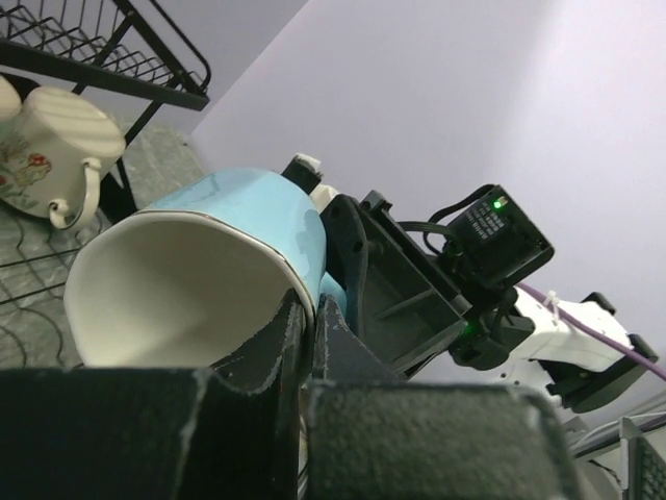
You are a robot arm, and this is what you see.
- So which is further, the point at (522, 401) or the point at (37, 182)?
= point at (37, 182)
- Would you say the point at (638, 254) lies more than 920 millimeters from where the camera is? (Y/N)
= N.
- how far the point at (638, 254) from the point at (522, 401)
[mm] No need to be exact.
= 835
- Between the point at (587, 280) and the point at (106, 285), which is nearer the lens?
= point at (106, 285)
